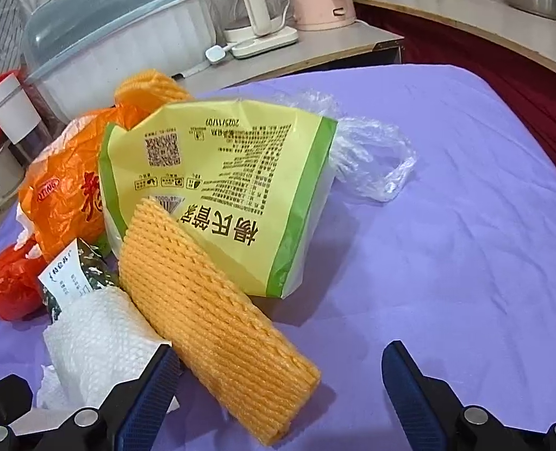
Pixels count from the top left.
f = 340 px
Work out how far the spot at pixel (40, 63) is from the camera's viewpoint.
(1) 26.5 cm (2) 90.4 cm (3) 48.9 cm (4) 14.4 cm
(3) 48.9 cm
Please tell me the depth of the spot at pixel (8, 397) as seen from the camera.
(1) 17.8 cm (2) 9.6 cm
(2) 9.6 cm
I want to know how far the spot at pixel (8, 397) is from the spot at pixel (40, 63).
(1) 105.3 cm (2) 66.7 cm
(2) 66.7 cm
